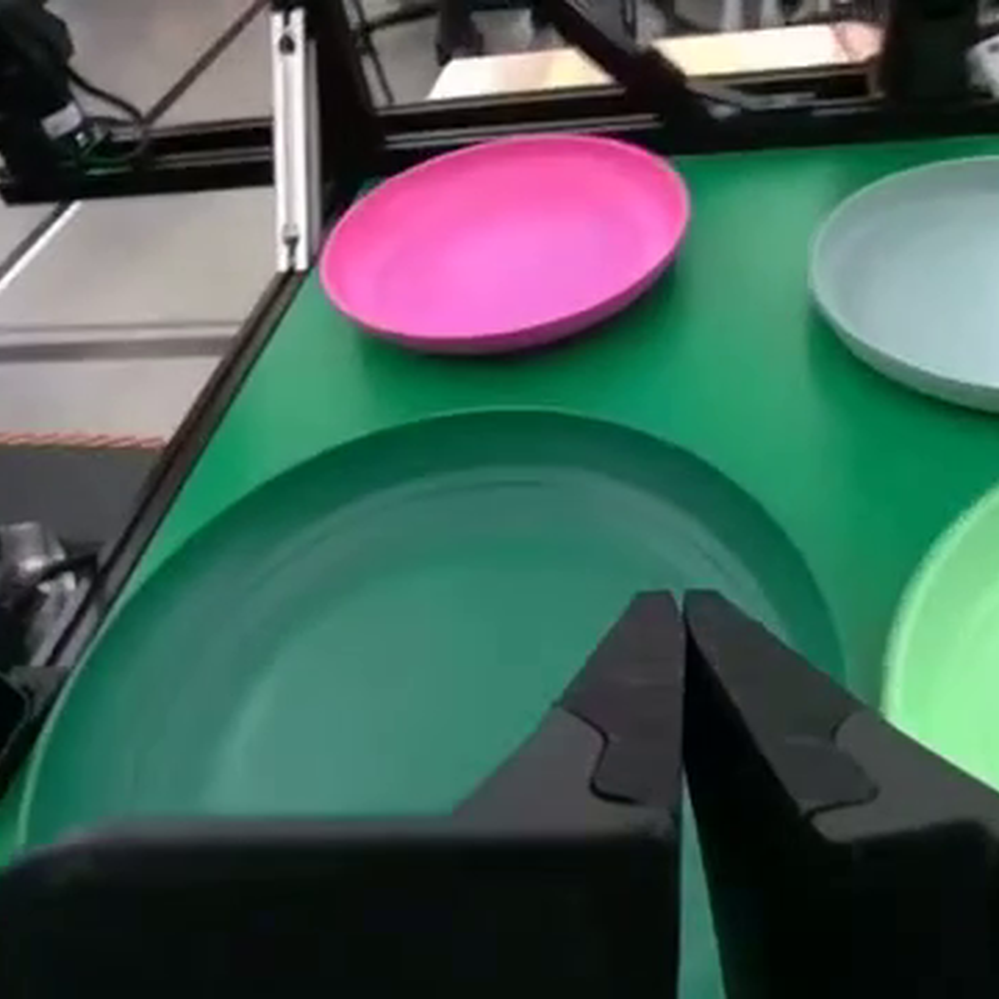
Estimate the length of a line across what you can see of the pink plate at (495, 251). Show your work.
Actual size ≈ 18.5 cm
Edges: (326, 244), (678, 244)
Size in the image = 678 − 326 = 352 px
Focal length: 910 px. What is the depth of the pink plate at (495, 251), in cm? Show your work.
Distance from the camera = focal length × actual size / size in the image = 910 × 18.5 / 352 = 47.8 cm
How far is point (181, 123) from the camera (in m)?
0.635
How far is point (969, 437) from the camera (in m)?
0.350
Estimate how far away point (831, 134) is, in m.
0.521
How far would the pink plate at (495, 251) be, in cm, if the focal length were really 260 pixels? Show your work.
Distance from the camera = focal length × actual size / size in the image = 260 × 18.5 / 352 = 13.7 cm
